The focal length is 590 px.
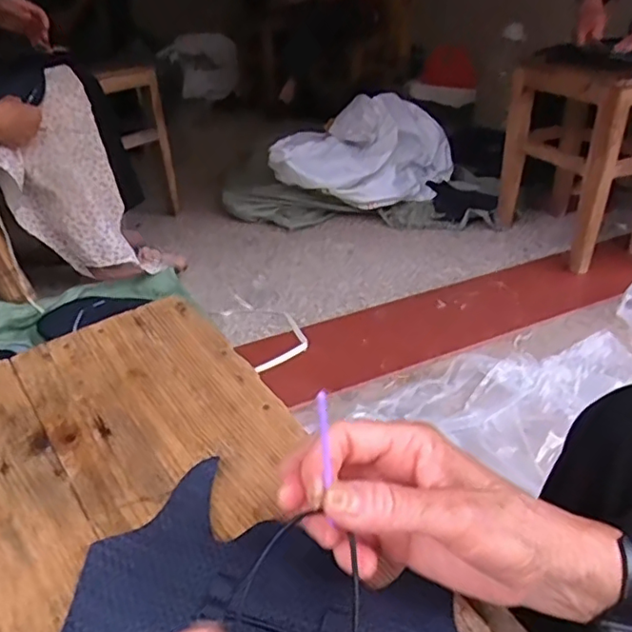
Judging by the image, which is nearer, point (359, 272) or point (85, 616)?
point (85, 616)

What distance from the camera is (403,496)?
26.0 cm

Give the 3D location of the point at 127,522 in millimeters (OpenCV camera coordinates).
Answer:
(-112, 122, 346)

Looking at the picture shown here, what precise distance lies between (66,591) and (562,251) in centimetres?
135.5

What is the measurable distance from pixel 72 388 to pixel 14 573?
0.136 metres

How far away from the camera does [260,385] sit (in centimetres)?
42.8

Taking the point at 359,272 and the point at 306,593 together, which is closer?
the point at 306,593

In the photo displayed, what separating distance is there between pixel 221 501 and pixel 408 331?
0.834 meters

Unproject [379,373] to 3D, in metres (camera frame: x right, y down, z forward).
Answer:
(0.112, 0.102, 1.040)

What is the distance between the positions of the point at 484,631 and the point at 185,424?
0.726ft

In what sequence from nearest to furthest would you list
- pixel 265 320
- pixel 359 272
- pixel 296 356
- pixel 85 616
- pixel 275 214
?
pixel 85 616
pixel 296 356
pixel 265 320
pixel 359 272
pixel 275 214

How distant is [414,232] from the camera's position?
1.499 m

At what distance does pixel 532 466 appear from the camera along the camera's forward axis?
900mm

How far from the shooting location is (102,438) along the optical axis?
39.2 centimetres

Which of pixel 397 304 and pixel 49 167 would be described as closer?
pixel 49 167

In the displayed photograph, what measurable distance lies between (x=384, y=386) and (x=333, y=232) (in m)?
0.618

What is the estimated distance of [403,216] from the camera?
1.534 m

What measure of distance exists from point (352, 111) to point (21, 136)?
2.903 ft

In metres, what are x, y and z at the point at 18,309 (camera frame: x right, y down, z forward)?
(-0.568, -0.012, 1.117)

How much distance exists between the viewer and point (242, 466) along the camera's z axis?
0.377 m

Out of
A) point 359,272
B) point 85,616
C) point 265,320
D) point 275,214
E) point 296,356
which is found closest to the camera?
point 85,616

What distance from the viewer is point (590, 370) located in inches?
40.02

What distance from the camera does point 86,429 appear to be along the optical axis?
1.303 ft
